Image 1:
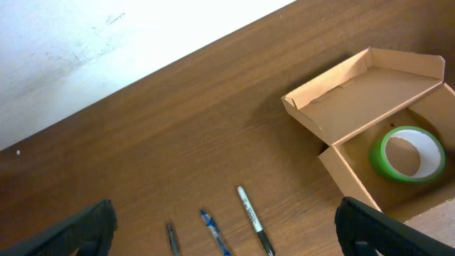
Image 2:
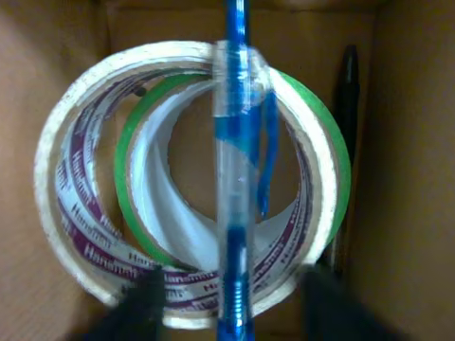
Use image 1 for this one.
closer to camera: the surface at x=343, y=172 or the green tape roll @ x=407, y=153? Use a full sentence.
Of the surface at x=343, y=172 and the green tape roll @ x=407, y=153, the one in front from the camera's view is the surface at x=343, y=172.
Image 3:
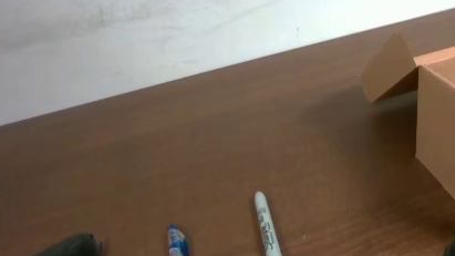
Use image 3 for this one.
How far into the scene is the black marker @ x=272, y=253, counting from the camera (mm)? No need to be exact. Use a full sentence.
From the lens, the black marker @ x=272, y=253 is about 284 millimeters away.
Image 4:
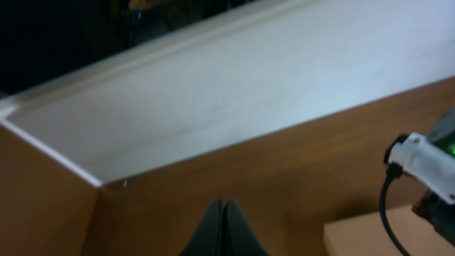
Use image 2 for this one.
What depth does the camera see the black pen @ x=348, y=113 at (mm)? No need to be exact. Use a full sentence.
Seen from the camera, the black pen @ x=348, y=113 lies at a depth of 145 millimeters.
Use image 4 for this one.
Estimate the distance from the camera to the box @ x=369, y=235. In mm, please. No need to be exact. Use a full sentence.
Along the camera's viewing axis, the box @ x=369, y=235 is 405 millimeters out.
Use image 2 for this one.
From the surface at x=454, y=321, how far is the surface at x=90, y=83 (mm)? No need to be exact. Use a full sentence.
The estimated distance from the surface at x=90, y=83 to the surface at x=454, y=321 is 117 millimeters.
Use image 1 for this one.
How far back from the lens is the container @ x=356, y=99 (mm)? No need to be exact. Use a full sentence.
The camera sees the container @ x=356, y=99 at a depth of 391 millimeters.
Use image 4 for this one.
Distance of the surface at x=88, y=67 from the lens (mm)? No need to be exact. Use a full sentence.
The surface at x=88, y=67 appears at a camera distance of 568 millimeters.
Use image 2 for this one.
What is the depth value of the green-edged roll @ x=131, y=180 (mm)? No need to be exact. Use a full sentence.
The green-edged roll @ x=131, y=180 is at a depth of 124 millimeters.
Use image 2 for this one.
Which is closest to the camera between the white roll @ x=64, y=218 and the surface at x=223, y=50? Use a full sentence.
Of the white roll @ x=64, y=218 and the surface at x=223, y=50, nearest the camera position is the surface at x=223, y=50.
